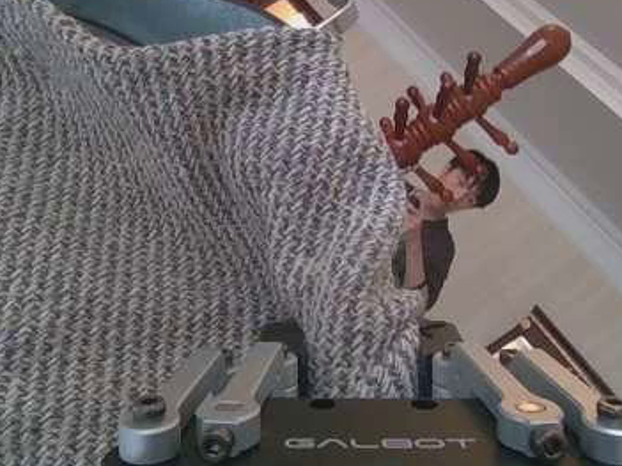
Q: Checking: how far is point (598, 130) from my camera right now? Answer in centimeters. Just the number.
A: 321.9
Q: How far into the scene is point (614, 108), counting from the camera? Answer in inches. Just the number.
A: 115.9
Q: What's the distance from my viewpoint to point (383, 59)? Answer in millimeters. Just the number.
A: 4735
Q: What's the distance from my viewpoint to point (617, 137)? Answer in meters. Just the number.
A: 3.100
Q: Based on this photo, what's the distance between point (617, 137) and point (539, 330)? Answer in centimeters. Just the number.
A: 105.8
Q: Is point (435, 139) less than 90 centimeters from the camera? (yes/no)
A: No.
